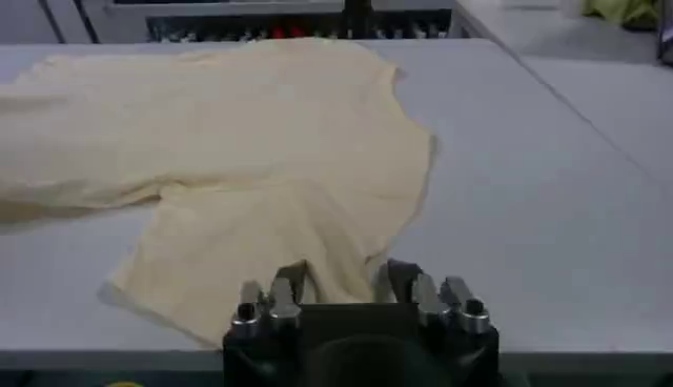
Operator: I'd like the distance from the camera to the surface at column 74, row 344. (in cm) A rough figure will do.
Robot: 20 cm
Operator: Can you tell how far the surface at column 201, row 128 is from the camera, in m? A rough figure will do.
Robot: 0.39 m
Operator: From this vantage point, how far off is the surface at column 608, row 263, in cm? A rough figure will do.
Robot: 24 cm
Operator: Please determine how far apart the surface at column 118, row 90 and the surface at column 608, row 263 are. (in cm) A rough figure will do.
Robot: 58 cm
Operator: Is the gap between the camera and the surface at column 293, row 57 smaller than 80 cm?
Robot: Yes
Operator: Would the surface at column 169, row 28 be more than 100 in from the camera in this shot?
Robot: No
